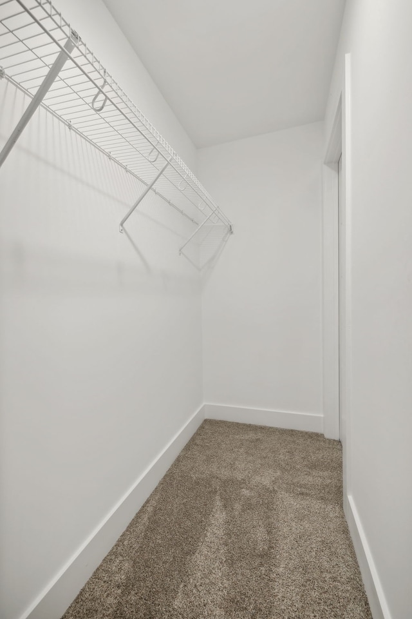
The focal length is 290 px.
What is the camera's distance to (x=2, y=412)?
33.6 inches

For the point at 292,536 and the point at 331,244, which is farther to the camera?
the point at 331,244

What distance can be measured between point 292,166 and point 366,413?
2.02m

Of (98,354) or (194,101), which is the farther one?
(194,101)

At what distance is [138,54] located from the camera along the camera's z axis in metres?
1.65

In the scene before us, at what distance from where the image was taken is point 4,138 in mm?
859

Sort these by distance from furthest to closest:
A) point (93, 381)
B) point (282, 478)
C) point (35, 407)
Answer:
point (282, 478) > point (93, 381) > point (35, 407)

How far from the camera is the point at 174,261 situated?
211 centimetres

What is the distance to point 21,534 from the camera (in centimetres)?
90

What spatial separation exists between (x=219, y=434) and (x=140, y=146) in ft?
7.04

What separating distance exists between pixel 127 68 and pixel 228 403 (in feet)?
8.25

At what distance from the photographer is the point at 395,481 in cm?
80

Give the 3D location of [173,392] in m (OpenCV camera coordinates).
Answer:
(-0.23, 0.59, 2.05)

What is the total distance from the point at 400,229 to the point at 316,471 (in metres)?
1.66

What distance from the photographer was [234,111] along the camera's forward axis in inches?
84.7

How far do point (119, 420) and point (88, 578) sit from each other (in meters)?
0.60

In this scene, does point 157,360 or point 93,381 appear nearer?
point 93,381

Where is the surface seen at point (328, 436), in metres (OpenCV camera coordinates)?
(0.97, 1.01, 2.28)

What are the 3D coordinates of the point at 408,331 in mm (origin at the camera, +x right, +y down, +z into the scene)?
(511, 56, 725)

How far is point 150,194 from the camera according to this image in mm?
1778

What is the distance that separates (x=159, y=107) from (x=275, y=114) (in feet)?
2.93

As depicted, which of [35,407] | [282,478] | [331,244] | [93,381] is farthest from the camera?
[331,244]

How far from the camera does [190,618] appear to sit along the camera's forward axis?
39.9 inches
